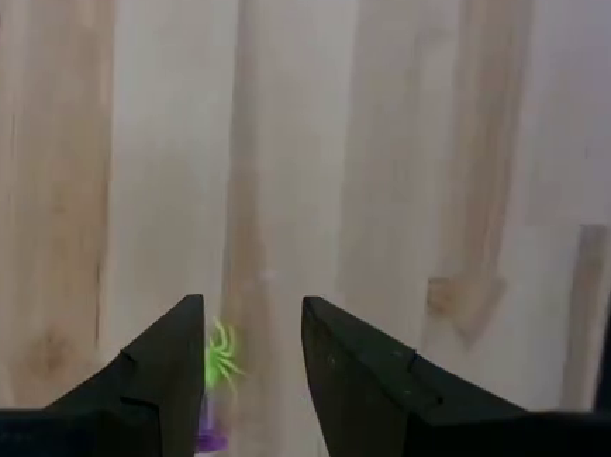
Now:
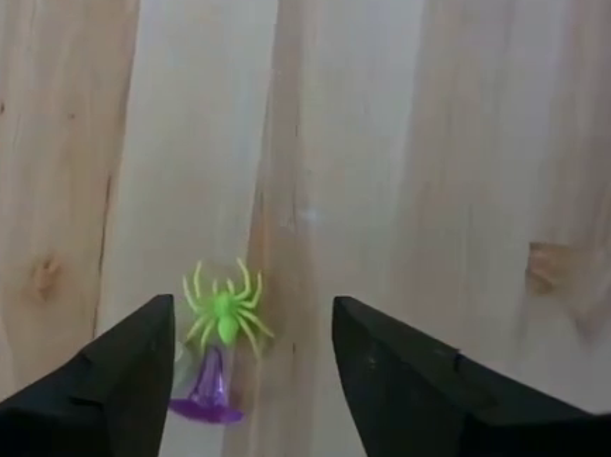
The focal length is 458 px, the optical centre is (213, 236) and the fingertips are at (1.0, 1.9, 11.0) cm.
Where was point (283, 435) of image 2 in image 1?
[257, 448]
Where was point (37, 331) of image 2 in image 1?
[47, 395]
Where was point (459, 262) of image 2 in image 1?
[379, 299]
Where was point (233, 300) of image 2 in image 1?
[214, 351]
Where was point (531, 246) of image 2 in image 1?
[429, 281]
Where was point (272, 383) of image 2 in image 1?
[246, 409]
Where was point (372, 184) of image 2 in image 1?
[314, 241]
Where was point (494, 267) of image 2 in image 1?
[404, 300]
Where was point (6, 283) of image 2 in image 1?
[12, 359]
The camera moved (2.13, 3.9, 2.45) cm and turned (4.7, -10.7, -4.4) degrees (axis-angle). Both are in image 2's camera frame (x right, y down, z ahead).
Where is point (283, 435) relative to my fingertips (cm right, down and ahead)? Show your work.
Same point in image 1: (257, 448)
Lens distortion: small
Without the rotation = (257, 448) rotated by (-4.7, 10.7, 4.4) degrees = (330, 510)
Shift in y = 510 - 435 = 75 px
Pixels from centre = 510 - 236 = 274 px
Depth = (focal length * move down - pixels from centre * move ahead) / shift = (458 * 3.9 - 274 * 2.45) / 75 = (1786.2 - 671.3) / 75 = 1114.9 / 75 = 14.9 cm
Right of the camera = (x - centre x) * depth / focal length = (283 - 213) * 14.9 / 458 = 2.3 cm
Down from the camera = (y - centre y) * depth / focal length = (435 - 236) * 14.9 / 458 = 6.5 cm
From the fingertips = (right, down, depth) - fingertips = (2.3, 6.5, 14.9) - (1.0, 1.9, 11.0) = (1.3, 4.6, 3.9) cm
Is that point where the fingertips would close? no
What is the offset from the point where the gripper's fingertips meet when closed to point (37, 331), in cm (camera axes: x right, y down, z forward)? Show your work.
Same point in image 1: (47, 395)
Lens distortion: small
Without the rotation = (47, 395) rotated by (-4.7, 10.7, 4.4) degrees = (122, 419)
Shift in y = 419 - 331 = 88 px
Pixels from centre = 419 - 236 = 183 px
Depth = (focal length * move down - pixels from centre * move ahead) / shift = (458 * 3.9 - 183 * 2.45) / 88 = (1786.2 - 448.35) / 88 = 1337.85 / 88 = 15.2 cm
Right of the camera = (x - centre x) * depth / focal length = (37 - 213) * 15.2 / 458 = -5.8 cm
Down from the camera = (y - centre y) * depth / focal length = (331 - 236) * 15.2 / 458 = 3.2 cm
From the fingertips = (right, down, depth) - fingertips = (-5.8, 3.2, 15.2) - (1.0, 1.9, 11.0) = (-6.8, 1.3, 4.2) cm
Is that point where the fingertips would close? no
